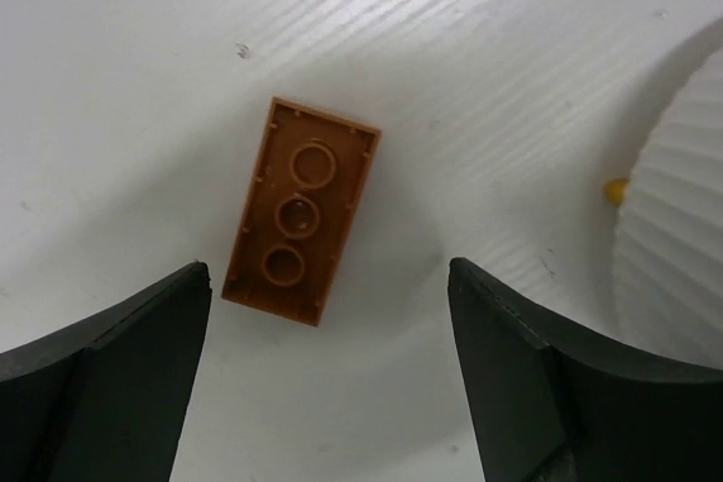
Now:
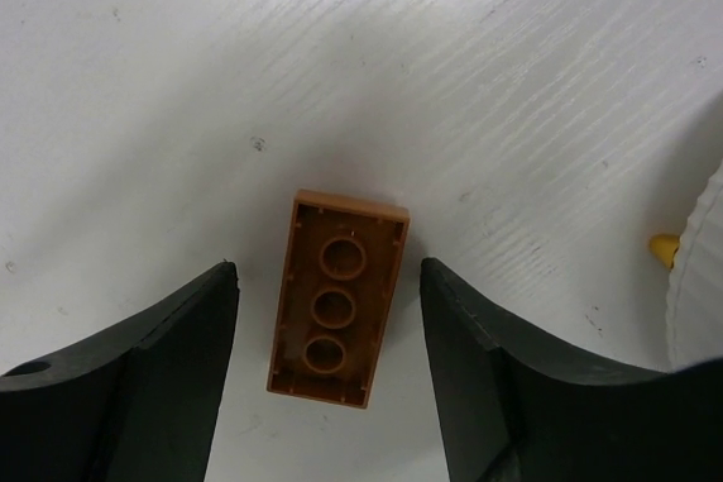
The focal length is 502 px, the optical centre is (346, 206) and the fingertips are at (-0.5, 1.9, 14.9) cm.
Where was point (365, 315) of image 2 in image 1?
[328, 226]
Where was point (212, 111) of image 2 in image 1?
[201, 14]
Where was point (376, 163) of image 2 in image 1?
[353, 81]
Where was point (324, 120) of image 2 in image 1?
[307, 34]
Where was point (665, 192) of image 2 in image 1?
[620, 138]
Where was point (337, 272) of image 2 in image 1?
[306, 179]
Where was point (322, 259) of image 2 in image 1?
[293, 165]
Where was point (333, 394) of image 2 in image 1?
[287, 306]
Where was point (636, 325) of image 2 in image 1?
[586, 270]
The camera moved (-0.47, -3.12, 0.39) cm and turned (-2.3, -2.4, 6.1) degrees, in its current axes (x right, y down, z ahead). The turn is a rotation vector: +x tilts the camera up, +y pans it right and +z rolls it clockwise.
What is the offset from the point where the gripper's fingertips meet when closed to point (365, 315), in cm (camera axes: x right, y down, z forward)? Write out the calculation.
Same point in image 1: (328, 226)
Lens distortion: small
Corrected for the turn = (328, 226) rotated by (2.3, 2.4, -6.1) degrees = (350, 207)
Shift in y = 207 - 315 = -108 px
Pixels from centre = 207 - 206 = 1 px
Depth = (focal length × move down - pixels from centre × move ahead) / shift = (502 × (-3.12) - 1 × 0.39) / (-108) = (-1566.24 - 0.39) / (-108) = -1566.63 / (-108) = 14.5 cm
Right of the camera = (x - centre x) × depth / focal length = (365 - 346) × 14.5 / 502 = 0.5 cm
Down from the camera = (y - centre y) × depth / focal length = (315 - 206) × 14.5 / 502 = 3.1 cm
Offset = (right, down, depth) - fingertips = (0.5, 3.1, 14.5) - (-0.5, 1.9, 14.9) = (1.0, 1.2, -0.4) cm
Is that point where the fingertips would close? yes
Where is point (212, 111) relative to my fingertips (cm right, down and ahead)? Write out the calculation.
Same point in image 1: (201, 14)
Lens distortion: small
Corrected for the turn = (201, 14) rotated by (2.3, 2.4, -6.1) degrees = (201, 9)
Shift in y = 9 - 111 = -102 px
Pixels from centre = 9 - 206 = -197 px
Depth = (focal length × move down - pixels from centre × move ahead) / shift = (502 × (-3.12) - (-197) × 0.39) / (-102) = (-1566.24 - (-76.83)) / (-102) = -1489.41 / (-102) = 14.6 cm
Right of the camera = (x - centre x) × depth / focal length = (212 - 346) × 14.6 / 502 = -3.9 cm
Down from the camera = (y - centre y) × depth / focal length = (111 - 206) × 14.6 / 502 = -2.8 cm
Offset = (right, down, depth) - fingertips = (-3.9, -2.8, 14.6) - (-0.5, 1.9, 14.9) = (-3.4, -4.7, -0.3) cm
Is that point where the fingertips would close? no
